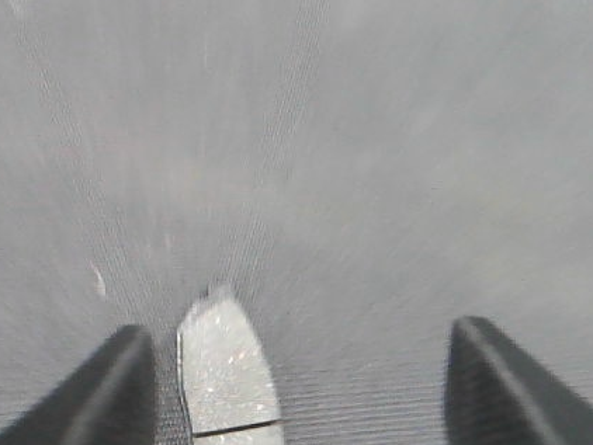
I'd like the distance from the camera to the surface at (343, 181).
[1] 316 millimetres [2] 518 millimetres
[1]
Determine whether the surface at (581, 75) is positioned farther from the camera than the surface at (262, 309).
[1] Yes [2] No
[1]
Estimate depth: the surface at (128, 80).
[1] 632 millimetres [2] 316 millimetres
[2]
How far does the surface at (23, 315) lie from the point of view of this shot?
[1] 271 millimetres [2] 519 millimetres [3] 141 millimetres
[1]
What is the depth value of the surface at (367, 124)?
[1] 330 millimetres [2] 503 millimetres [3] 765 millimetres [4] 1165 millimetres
[1]
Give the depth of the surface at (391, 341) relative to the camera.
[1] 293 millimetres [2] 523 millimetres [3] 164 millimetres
[1]
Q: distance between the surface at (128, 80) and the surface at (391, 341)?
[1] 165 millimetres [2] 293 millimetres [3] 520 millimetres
[1]
